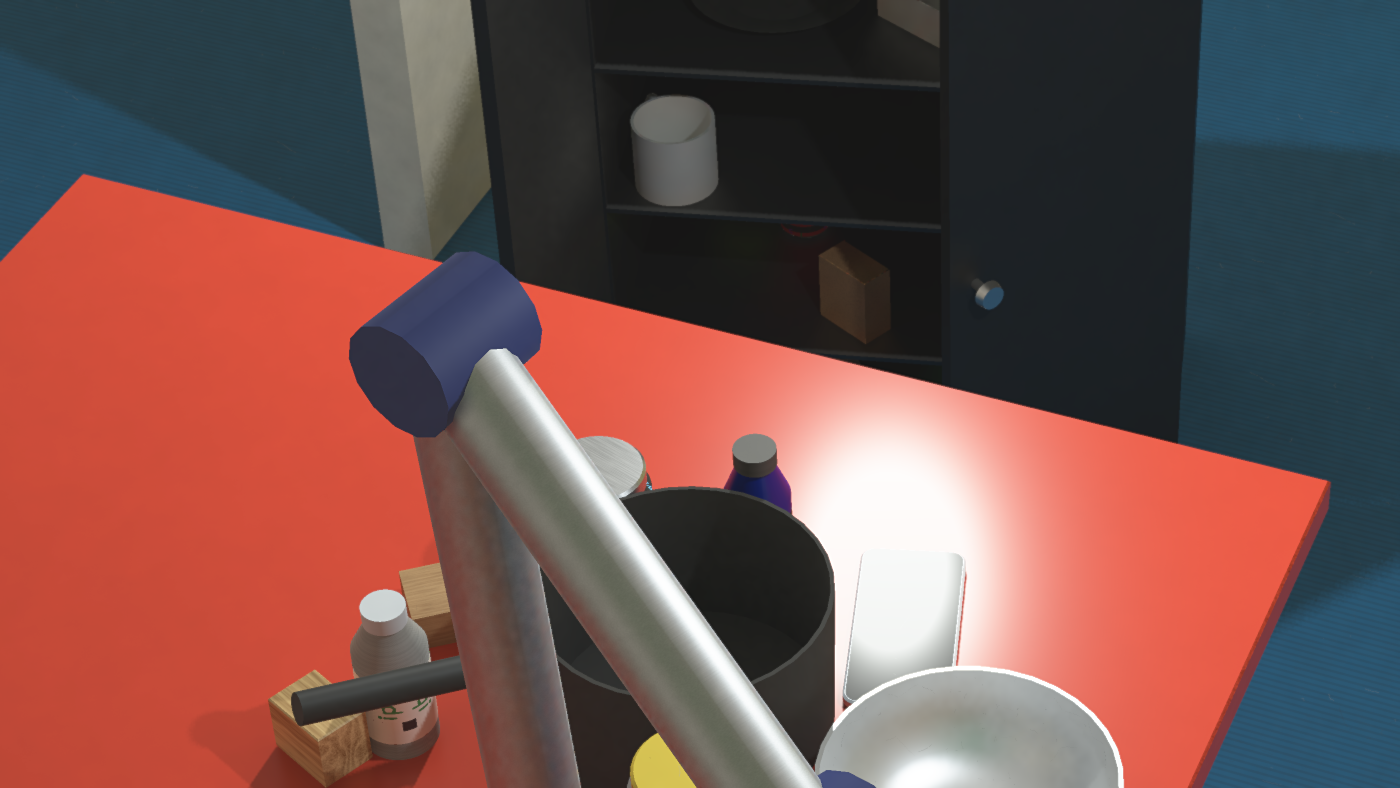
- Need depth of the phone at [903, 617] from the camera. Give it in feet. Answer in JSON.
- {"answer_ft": 7.7}
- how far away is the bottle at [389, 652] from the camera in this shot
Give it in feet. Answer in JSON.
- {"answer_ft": 7.3}
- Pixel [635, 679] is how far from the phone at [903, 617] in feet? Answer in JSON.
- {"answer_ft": 2.5}
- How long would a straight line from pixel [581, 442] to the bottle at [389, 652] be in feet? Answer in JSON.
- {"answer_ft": 0.7}
